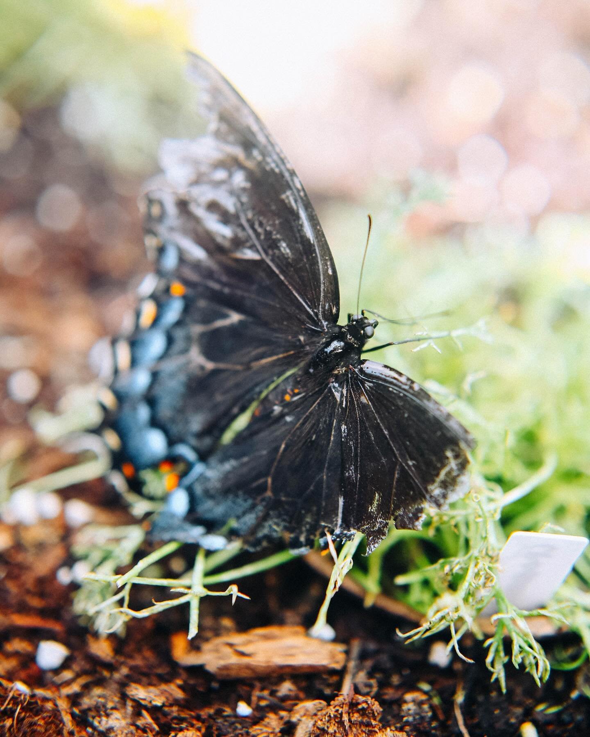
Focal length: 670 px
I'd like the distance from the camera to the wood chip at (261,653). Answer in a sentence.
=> The wood chip at (261,653) lies at roughly 4.4 inches from the camera.
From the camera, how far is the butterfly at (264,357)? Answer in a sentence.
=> The butterfly at (264,357) lies at roughly 4.8 inches from the camera.
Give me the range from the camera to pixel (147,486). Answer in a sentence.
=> From the lens, pixel (147,486) is about 5.1 inches away.
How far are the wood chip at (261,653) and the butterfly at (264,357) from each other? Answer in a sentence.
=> Measured in 3D, the distance from the wood chip at (261,653) to the butterfly at (264,357) is 2.0 inches.
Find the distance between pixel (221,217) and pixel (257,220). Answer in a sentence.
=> Going straight from pixel (221,217) to pixel (257,220) covers 0.3 inches.
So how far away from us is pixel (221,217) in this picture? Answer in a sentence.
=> The depth at pixel (221,217) is 4.6 inches.
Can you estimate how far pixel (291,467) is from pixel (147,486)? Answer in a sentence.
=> The distance separating pixel (147,486) and pixel (291,467) is roughly 1.3 inches.
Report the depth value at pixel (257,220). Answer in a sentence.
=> The distance from the camera to pixel (257,220) comes out to 4.5 inches.
